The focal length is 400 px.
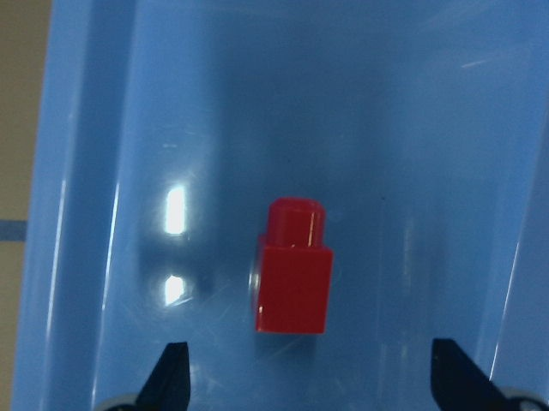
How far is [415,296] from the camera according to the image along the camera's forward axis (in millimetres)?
211

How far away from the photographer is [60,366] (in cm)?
17.3

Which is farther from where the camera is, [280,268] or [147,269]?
[147,269]

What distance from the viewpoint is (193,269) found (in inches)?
7.55

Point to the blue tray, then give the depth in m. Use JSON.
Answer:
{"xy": [413, 128], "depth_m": 0.201}

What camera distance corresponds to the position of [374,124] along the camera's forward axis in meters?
0.198

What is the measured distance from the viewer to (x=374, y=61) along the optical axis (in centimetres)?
19.4

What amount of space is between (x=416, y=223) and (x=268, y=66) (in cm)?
10.9

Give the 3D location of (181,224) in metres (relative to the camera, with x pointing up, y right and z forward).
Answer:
(-0.010, -0.046, 0.189)

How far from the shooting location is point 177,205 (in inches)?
7.38

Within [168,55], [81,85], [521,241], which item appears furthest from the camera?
[521,241]

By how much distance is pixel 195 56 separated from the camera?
0.182 m

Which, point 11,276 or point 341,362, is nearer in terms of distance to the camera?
point 11,276

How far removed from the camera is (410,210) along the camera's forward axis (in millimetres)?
206

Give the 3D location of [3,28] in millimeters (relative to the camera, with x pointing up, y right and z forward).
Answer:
(74, -115, 165)

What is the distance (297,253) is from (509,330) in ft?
0.435

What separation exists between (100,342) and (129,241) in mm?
51

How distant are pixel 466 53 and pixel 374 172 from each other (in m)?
0.076
